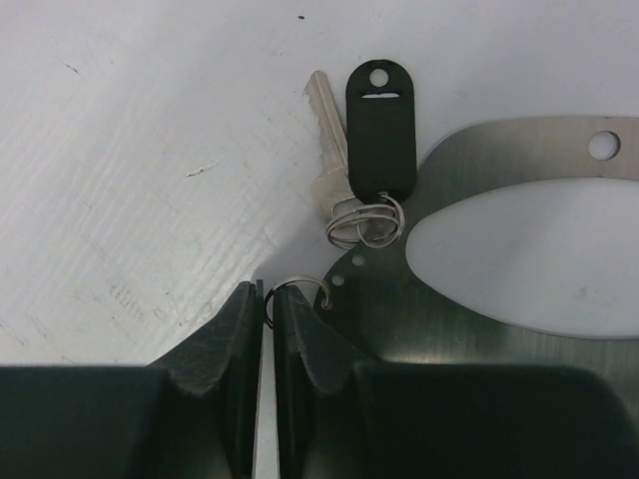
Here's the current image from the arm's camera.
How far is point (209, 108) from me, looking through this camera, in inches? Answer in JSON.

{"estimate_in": 6.0}

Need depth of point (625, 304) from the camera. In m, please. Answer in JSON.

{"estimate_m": 0.150}

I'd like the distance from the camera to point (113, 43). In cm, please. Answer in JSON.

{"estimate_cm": 15.2}

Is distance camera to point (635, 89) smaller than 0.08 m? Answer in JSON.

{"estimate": false}

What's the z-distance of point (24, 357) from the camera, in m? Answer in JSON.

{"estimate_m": 0.162}

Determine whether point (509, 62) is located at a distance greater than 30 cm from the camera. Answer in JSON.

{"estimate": false}

